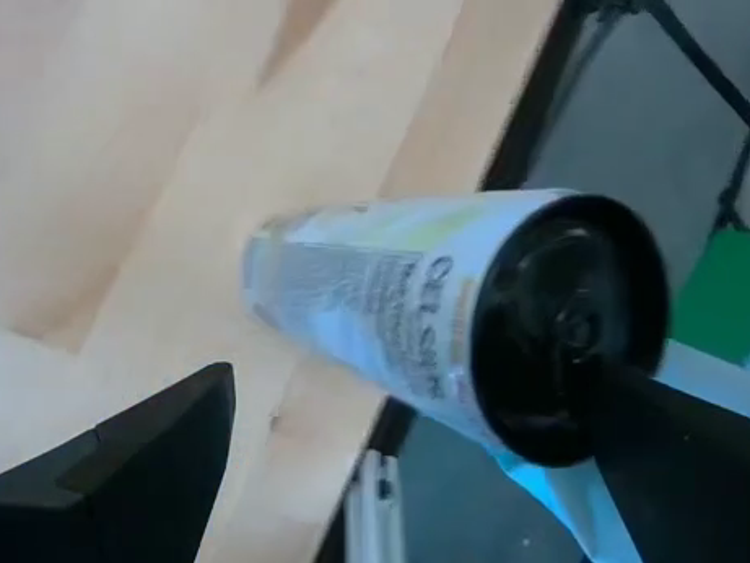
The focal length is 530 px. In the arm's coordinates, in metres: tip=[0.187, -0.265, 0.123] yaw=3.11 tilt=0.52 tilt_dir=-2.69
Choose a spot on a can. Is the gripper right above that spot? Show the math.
Can: at (418, 301)
Spot straight below the gripper: (408, 390)
Error right in the image ≈ 0.001 m
Error up in the image ≈ 0.019 m
Image right, in the arm's axes = (cos(yaw), sin(yaw)) = (cos(3.11), sin(3.11)) = (-1.000, 0.032)
Image up, in the arm's axes = (-sin(yaw), cos(yaw)) = (-0.032, -1.000)
Move = error right * image right + error up * image up = 0.001 * (-1.000, 0.032) + 0.019 * (-0.032, -1.000) = (-0.002, -0.019) m
New position = tip + move = (0.187, -0.265) + (-0.002, -0.019) = (0.185, -0.284) m
Length of the move = sqrt((-0.002)^2 + (-0.019)^2) = 0.019 m
Lined up (within 0.02 m)? 0.019 < 0.02, so yes
